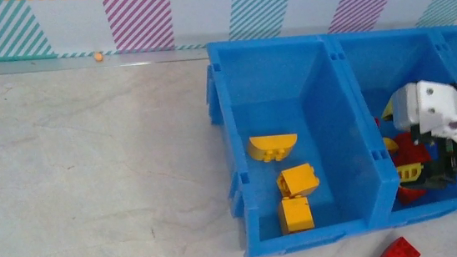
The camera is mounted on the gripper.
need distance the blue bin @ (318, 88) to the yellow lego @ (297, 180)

That's roughly 13.1 cm.

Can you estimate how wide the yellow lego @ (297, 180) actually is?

Roughly 4.8 cm.

